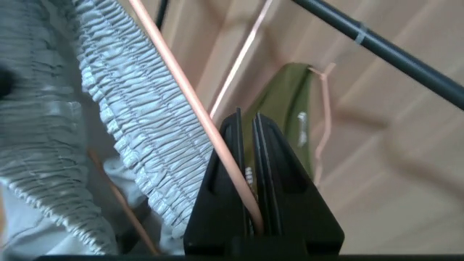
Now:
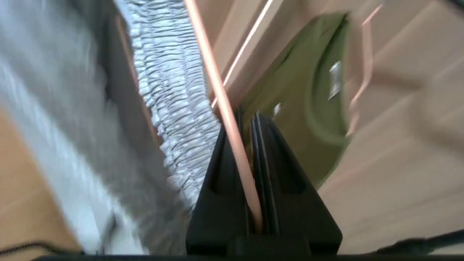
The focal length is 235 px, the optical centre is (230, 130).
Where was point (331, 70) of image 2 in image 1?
[299, 117]
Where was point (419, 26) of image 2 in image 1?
[375, 73]
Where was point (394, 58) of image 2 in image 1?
[359, 100]
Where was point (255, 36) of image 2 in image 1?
[232, 83]
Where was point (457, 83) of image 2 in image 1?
[416, 120]
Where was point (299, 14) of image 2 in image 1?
[270, 63]
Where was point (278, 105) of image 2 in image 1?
hidden
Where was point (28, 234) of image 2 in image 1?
out of view
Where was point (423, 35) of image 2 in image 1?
[380, 80]
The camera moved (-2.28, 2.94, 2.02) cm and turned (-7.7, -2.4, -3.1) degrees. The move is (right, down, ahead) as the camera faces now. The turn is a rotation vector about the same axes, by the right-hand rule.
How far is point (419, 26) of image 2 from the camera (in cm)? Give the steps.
Same point in image 1: (375, 73)
Lens distortion: small
Without the rotation = (375, 73) rotated by (7.7, 2.4, 3.1) degrees = (399, 45)
Parallax in x = 399 - 419 = -20 px
Pixels from centre = 399 - 230 = 169 px
Depth = (focal length × move right - pixels from centre × move ahead) / parallax = (235 × (-2.28) - 169 × 2.02) / (-20) = (-535.8 - 341.38) / (-20) = -877.18 / (-20) = 43.9 cm
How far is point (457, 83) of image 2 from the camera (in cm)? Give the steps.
Same point in image 1: (416, 120)
Lens distortion: small
Without the rotation = (416, 120) rotated by (7.7, 2.4, 3.1) degrees = (436, 98)
Parallax in x = 436 - 457 = -21 px
Pixels from centre = 436 - 230 = 206 px
Depth = (focal length × move right - pixels from centre × move ahead) / parallax = (235 × (-2.28) - 206 × 2.02) / (-21) = (-535.8 - 416.12) / (-21) = -951.92 / (-21) = 45.3 cm
